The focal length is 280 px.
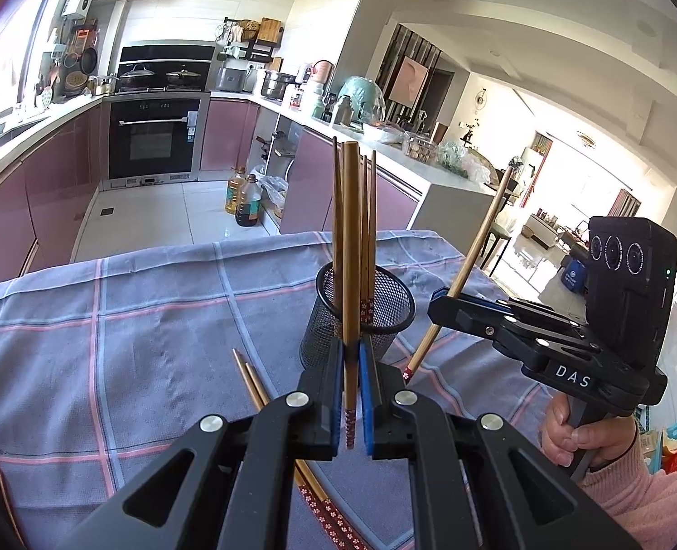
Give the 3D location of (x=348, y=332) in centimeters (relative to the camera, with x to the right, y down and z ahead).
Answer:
(0.4, 2.4, 11.3)

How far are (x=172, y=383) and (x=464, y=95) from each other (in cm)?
506.8

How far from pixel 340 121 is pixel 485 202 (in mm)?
813

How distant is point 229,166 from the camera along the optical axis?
221.0 cm

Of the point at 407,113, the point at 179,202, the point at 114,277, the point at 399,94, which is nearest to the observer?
the point at 114,277

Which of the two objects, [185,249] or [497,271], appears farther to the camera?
[497,271]

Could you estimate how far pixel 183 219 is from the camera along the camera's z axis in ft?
5.466

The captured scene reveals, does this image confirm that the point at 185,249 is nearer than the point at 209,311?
No

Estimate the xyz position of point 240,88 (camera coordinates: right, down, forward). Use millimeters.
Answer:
(-852, -1582, 1878)

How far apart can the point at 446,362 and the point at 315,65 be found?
183.2 centimetres

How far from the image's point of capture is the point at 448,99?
3.587 m

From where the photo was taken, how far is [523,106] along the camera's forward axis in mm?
4035

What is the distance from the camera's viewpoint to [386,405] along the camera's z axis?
3.09 inches

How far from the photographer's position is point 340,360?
102 mm

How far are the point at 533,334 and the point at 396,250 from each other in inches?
15.64

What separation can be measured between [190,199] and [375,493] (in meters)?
2.195

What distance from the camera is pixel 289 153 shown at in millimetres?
1576

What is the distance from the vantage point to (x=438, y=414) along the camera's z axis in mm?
70

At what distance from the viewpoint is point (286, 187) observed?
1.621 meters

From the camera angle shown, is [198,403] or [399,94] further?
[399,94]

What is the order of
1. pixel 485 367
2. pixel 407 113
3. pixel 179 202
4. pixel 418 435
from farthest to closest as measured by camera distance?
pixel 407 113, pixel 179 202, pixel 485 367, pixel 418 435

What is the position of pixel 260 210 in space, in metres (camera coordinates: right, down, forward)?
(-0.540, -0.440, 1.840)

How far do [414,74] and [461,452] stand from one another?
4134mm
